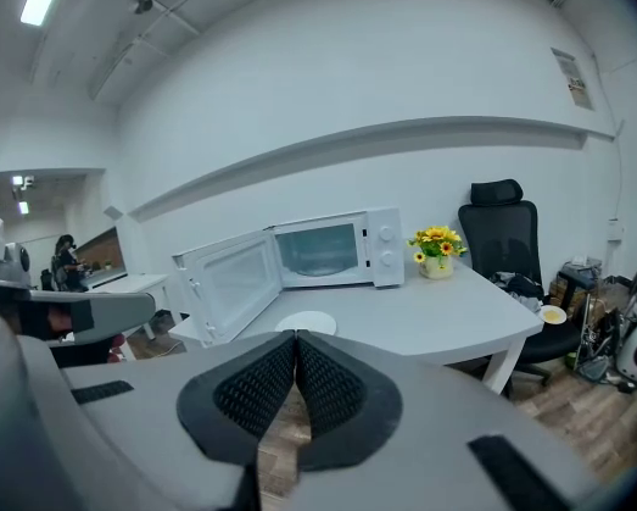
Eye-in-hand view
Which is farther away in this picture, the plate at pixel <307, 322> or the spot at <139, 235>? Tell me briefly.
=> The spot at <139, 235>.
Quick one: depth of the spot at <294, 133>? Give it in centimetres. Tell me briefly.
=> The camera is 103.7 centimeters from the spot at <294, 133>.
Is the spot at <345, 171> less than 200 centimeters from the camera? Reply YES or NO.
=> YES
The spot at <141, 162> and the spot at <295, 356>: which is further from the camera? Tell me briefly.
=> The spot at <141, 162>, it's more distant.
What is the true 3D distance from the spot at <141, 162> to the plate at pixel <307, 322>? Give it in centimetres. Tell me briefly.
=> About 240.5 centimeters, straight-line.
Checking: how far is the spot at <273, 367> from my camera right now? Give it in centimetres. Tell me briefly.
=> Its depth is about 8.9 centimeters.
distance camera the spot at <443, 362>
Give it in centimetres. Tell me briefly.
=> It's about 32.2 centimeters away.
